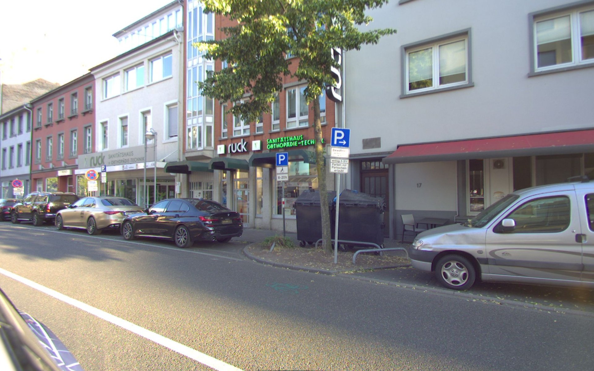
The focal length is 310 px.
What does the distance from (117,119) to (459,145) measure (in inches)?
777

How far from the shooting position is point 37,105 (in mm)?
27438

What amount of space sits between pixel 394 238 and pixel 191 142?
1036cm

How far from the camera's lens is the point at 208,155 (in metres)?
14.7

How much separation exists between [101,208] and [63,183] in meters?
17.0

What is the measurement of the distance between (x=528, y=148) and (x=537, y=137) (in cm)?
145

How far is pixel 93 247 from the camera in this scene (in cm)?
882

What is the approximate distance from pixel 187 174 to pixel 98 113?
10665 millimetres

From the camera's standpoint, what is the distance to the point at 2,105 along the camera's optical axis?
33335 mm

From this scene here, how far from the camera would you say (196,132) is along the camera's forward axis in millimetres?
16415

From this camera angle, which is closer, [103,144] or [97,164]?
[97,164]

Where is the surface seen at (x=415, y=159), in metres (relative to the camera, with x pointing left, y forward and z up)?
(-3.17, 7.93, 0.63)

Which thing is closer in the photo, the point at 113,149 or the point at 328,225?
the point at 328,225

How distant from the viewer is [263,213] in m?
12.9

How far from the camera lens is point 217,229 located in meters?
8.88

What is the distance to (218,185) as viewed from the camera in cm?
1452

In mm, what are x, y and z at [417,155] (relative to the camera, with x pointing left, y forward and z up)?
(-3198, 7862, 708)

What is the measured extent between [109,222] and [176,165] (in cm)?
375

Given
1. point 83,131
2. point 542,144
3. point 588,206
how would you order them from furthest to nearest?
point 83,131, point 542,144, point 588,206

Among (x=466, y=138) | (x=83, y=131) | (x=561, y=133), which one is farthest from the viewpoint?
(x=83, y=131)

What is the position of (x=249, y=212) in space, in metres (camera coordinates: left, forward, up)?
(1.83, 13.32, -1.19)

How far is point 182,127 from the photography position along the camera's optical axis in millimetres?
16255

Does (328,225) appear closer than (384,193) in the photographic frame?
Yes
